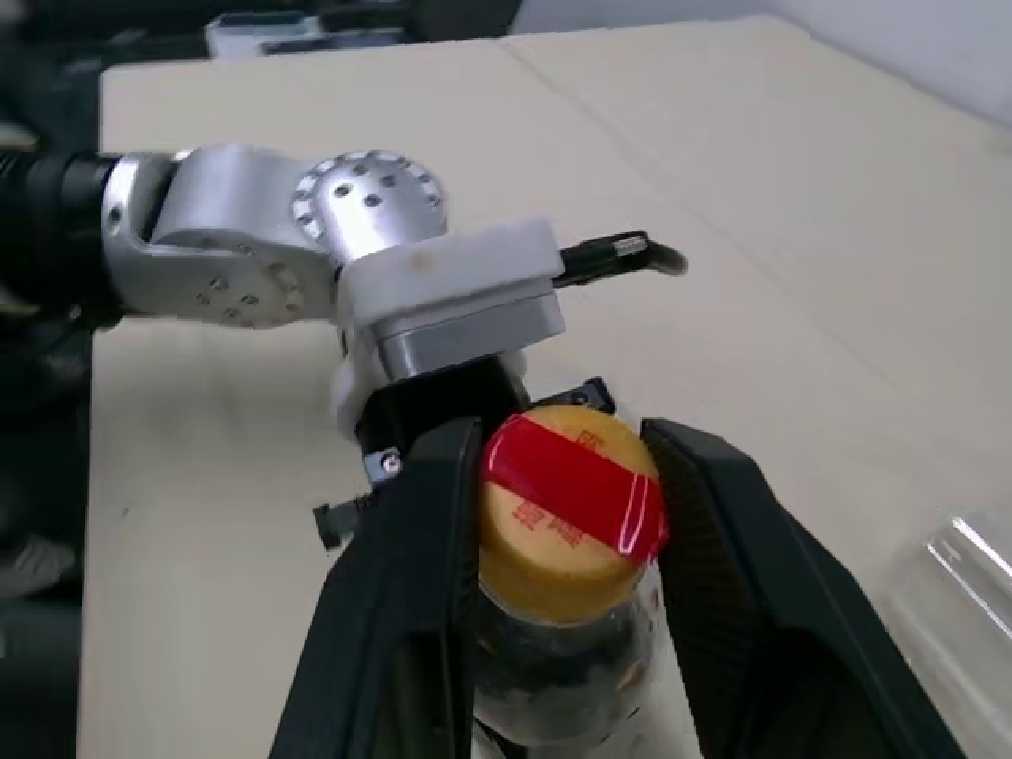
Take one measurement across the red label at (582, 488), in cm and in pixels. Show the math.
Actual size ≈ 2.5 cm
Opposite edges: (485, 465), (665, 508)
Size in the image = sqrt((665 - 485)^2 + (508 - 465)^2) = 185 px
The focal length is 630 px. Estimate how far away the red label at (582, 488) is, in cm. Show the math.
Distance = focal length * actual size / size in the image = 630 * 2.5 / 185 = 8.5 cm
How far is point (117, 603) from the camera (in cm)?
22.7
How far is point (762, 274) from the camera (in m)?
0.387
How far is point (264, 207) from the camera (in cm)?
21.0
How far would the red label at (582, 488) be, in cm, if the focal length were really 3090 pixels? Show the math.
Distance = focal length * actual size / size in the image = 3090 * 2.5 / 185 = 41.8 cm
